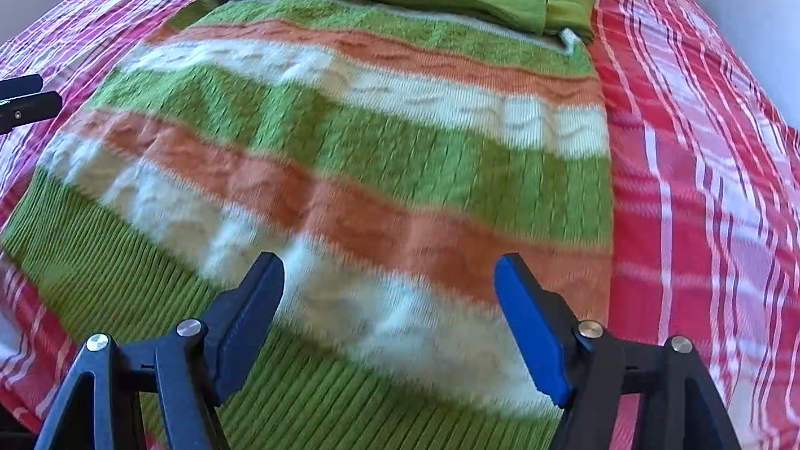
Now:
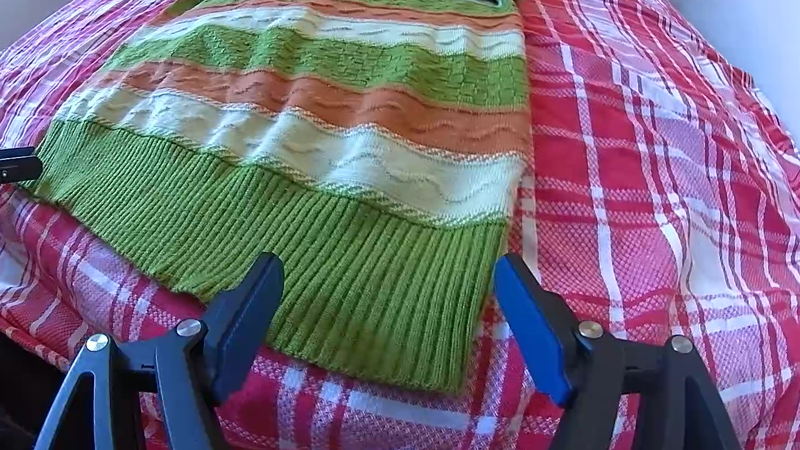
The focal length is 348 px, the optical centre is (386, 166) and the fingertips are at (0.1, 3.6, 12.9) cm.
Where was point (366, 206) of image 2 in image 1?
[411, 394]
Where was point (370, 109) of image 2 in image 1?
[420, 251]
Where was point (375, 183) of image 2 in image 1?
[424, 366]
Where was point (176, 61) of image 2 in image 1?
[166, 119]
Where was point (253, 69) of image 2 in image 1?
[262, 153]
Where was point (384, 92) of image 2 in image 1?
[439, 223]
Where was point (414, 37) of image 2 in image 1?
[476, 116]
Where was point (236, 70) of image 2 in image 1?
[239, 147]
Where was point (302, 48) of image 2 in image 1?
[327, 122]
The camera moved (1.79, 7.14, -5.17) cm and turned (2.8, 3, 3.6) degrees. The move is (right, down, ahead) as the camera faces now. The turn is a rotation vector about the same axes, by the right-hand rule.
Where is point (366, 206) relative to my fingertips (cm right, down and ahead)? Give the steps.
Match in image 1: (411, 394)
Lens distortion: too large to triangulate
Depth by eye: about 15.7 cm
Right of the camera = (x - centre x) * depth / focal length = (366 - 386) * 15.7 / 348 = -0.9 cm
Down from the camera = (y - centre y) * depth / focal length = (206 - 166) * 15.7 / 348 = 1.8 cm
From the fingertips = (right, down, depth) - fingertips = (-0.9, 1.8, 15.7) - (0.1, 3.6, 12.9) = (-1.0, -1.8, 2.8) cm
Is that point where the fingertips would close? no
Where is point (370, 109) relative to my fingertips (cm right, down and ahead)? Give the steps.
Match in image 1: (420, 251)
Lens distortion: small
Corrected for the turn = (420, 251) rotated by (-2.8, -3, -3.6) degrees = (408, 267)
Parallax in y = 267 - 109 = 158 px
Pixels from centre = 267 - 166 = 101 px
Depth = (focal length * move down - pixels from centre * move ahead) / parallax = (348 * 7.14 - 101 * (-5.17)) / 158 = (2484.72 - (-522.17)) / 158 = 3006.89 / 158 = 19.0 cm
Right of the camera = (x - centre x) * depth / focal length = (370 - 386) * 19.0 / 348 = -0.9 cm
Down from the camera = (y - centre y) * depth / focal length = (109 - 166) * 19.0 / 348 = -3.1 cm
From the fingertips = (right, down, depth) - fingertips = (-0.9, -3.1, 19.0) - (0.1, 3.6, 12.9) = (-1.0, -6.7, 6.1) cm
Is that point where the fingertips would close? no
